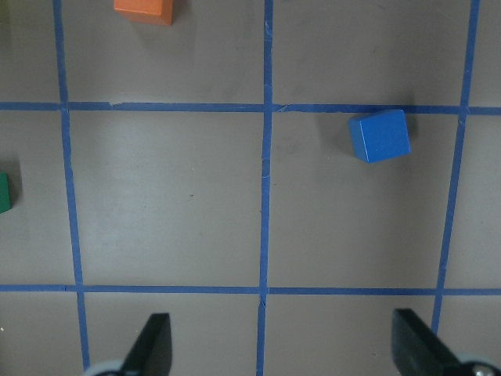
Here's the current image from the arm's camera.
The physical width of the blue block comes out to 2.4 in.
